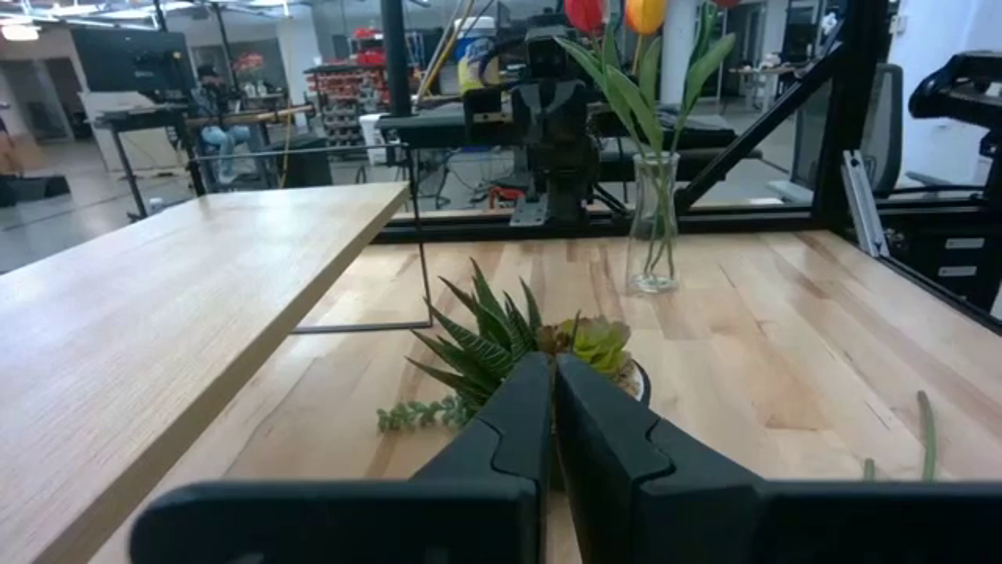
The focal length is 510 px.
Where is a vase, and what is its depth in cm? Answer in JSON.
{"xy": [652, 273], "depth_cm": 58.6}
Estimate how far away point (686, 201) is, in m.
0.751
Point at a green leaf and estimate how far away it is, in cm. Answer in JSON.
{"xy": [620, 83], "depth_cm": 50.0}
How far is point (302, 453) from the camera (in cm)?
37.8
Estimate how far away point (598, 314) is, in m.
0.545
